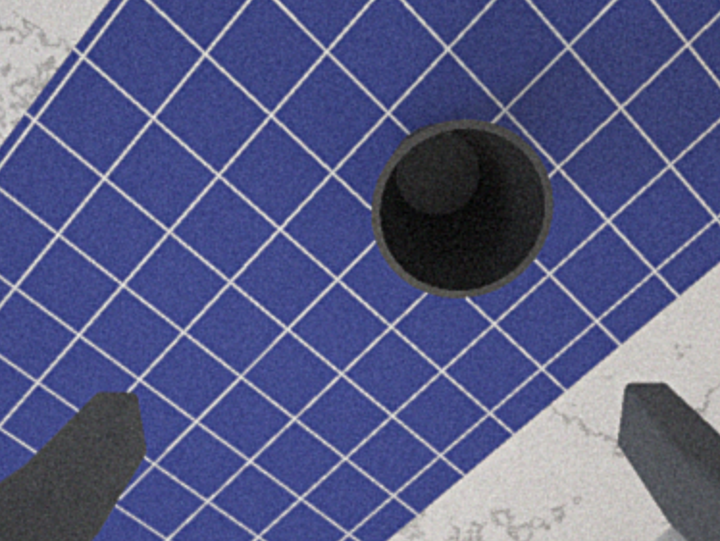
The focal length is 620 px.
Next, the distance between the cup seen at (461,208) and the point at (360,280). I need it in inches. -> Looks like 2.5 inches.
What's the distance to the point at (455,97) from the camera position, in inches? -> 11.4 inches or so.
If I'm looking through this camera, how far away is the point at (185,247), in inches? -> About 12.3 inches from the camera.
